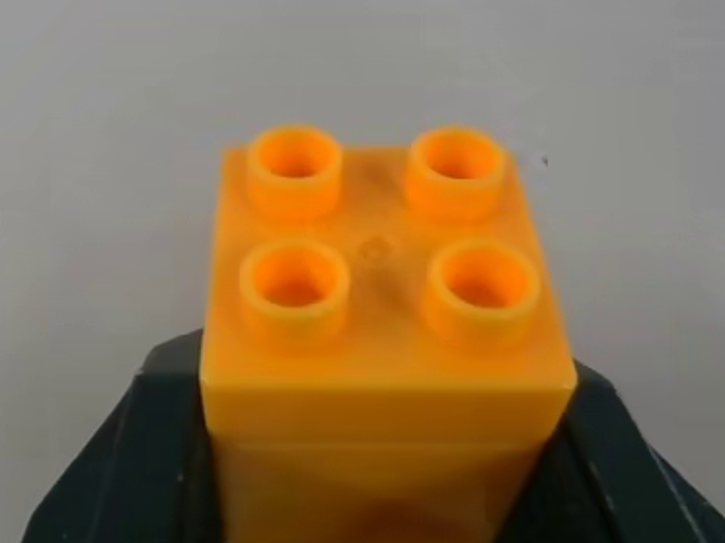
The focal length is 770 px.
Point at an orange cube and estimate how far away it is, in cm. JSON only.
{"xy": [381, 349], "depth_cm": 6.7}
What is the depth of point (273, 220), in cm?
7.8
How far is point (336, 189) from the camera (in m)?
0.078
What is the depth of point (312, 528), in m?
0.082
